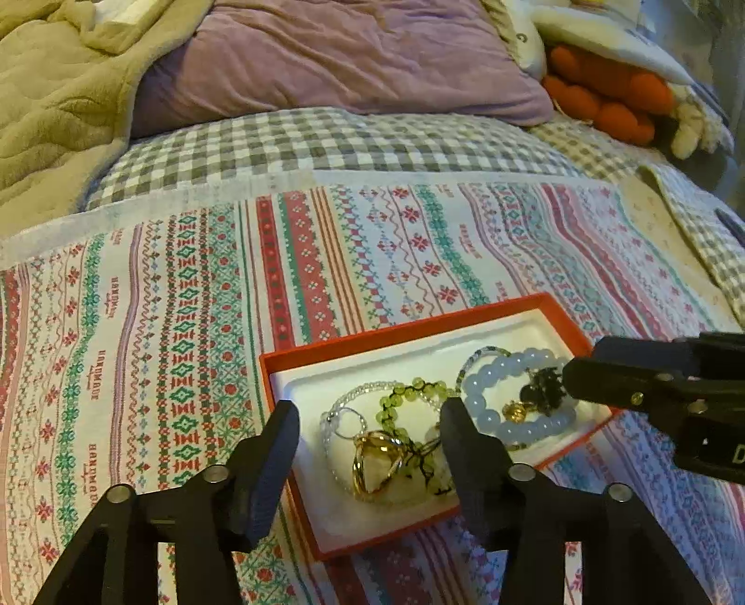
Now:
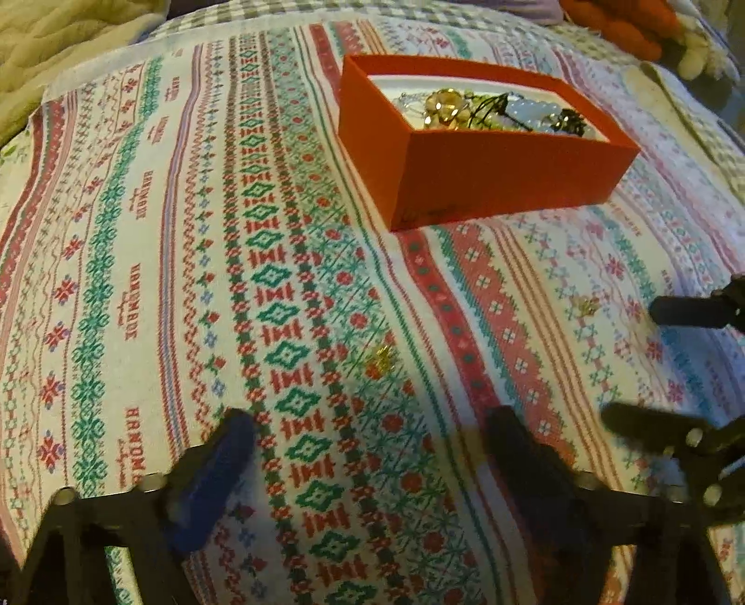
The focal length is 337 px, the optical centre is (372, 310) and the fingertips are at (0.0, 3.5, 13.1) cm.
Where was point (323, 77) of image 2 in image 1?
[265, 298]
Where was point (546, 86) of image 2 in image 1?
[528, 307]
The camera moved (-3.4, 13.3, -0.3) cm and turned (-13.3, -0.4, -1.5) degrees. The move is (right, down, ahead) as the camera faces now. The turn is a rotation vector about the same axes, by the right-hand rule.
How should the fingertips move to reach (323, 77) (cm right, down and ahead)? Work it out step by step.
In image 1: (265, 298)
Lens distortion: too large to triangulate
Estimated depth: about 22.8 cm
Right of the camera: about -4.1 cm
Down from the camera: about -19.3 cm
Offset = (right, down, depth) - fingertips = (-4.1, -19.3, 22.8) - (0.0, 3.5, 13.1) = (-4.1, -22.8, 9.7) cm
Would closing now pinch that exact spot? no
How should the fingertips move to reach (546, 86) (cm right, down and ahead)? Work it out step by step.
In image 1: (528, 307)
Lens distortion: too large to triangulate
Estimated depth: about 20.0 cm
Right of the camera: about 14.1 cm
Down from the camera: about -18.1 cm
Offset = (right, down, depth) - fingertips = (14.1, -18.1, 20.0) - (0.0, 3.5, 13.1) = (14.1, -21.6, 6.9) cm
Would closing now pinch that exact spot? no
